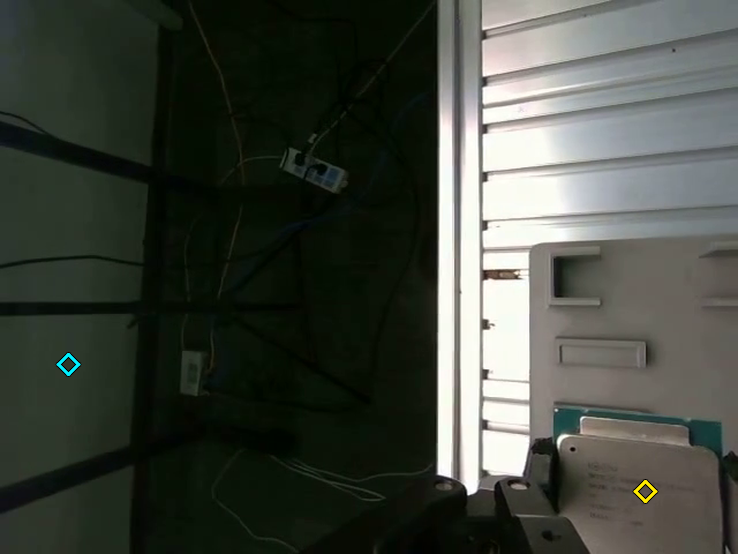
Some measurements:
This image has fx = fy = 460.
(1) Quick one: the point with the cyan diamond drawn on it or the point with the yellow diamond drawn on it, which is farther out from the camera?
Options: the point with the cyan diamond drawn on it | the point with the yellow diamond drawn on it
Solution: the point with the cyan diamond drawn on it
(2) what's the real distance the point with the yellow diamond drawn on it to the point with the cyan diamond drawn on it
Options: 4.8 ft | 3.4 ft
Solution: 4.8 ft
